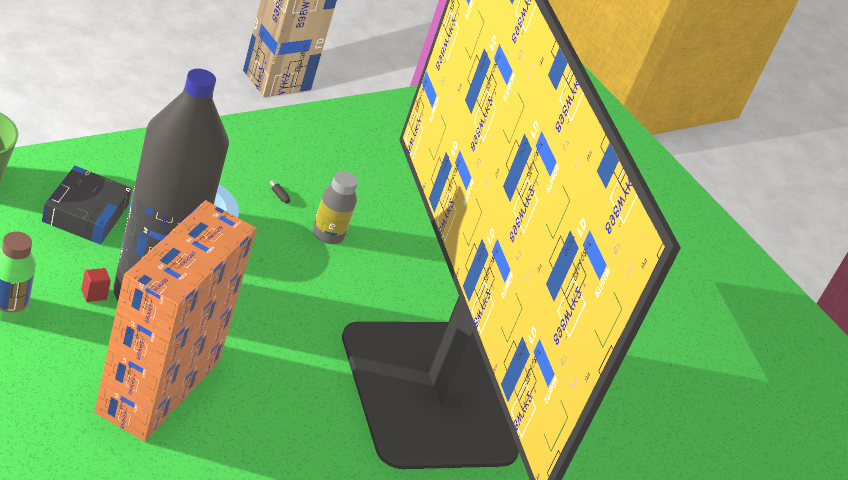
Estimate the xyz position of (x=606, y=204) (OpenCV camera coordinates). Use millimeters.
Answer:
(165, -32, 1426)

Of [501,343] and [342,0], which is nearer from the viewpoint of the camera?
[501,343]

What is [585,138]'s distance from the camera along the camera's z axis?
1.468 m

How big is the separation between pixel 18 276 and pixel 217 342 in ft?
0.732

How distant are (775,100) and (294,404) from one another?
9.154 feet

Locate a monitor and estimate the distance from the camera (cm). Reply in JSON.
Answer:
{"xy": [513, 253], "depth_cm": 160.6}

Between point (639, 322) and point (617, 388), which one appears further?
point (617, 388)

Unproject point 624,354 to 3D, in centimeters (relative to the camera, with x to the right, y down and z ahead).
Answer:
(17.8, 10.2, 140.1)

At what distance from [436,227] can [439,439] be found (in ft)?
0.788

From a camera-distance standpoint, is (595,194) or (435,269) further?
(435,269)

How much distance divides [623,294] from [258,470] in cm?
48.6

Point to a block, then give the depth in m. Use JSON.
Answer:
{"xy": [95, 284], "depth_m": 1.764}

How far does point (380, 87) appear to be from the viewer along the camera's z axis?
3782 mm

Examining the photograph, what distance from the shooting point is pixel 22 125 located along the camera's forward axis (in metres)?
3.311

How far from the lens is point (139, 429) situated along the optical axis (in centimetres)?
164.5

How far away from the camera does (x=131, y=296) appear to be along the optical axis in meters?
1.547

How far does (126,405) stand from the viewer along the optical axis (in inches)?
64.33

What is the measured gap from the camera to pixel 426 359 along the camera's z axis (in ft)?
6.069

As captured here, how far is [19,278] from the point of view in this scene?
1685 mm
